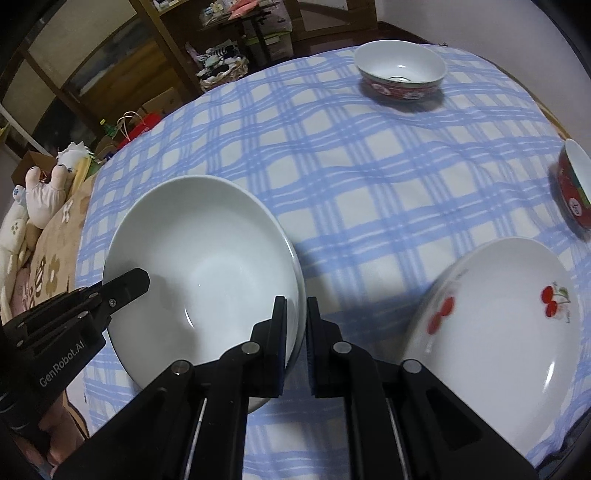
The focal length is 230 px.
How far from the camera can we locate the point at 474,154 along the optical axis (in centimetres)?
15.9

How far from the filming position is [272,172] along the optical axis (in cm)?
20.8

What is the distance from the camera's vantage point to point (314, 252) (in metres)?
0.17

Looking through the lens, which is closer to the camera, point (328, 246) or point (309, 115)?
point (328, 246)

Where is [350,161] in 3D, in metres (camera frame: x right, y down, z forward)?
(0.050, -0.076, 0.192)

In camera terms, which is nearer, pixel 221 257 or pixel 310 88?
pixel 221 257

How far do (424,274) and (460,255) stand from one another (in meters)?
0.04

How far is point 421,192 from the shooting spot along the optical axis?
0.537 ft

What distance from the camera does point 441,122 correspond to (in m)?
0.18

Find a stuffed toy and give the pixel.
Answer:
(48, 192)

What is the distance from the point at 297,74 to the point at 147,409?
38.7cm

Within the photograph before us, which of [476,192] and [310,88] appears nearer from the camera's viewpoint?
[476,192]

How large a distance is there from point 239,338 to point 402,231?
0.467 ft

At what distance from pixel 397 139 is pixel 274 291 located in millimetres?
173

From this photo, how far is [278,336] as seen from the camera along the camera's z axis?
0.276 feet

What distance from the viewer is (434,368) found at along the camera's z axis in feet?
0.38

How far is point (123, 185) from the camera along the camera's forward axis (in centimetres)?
29.4

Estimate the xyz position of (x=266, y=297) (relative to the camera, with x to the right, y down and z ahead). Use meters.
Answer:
(-0.018, 0.034, 0.144)
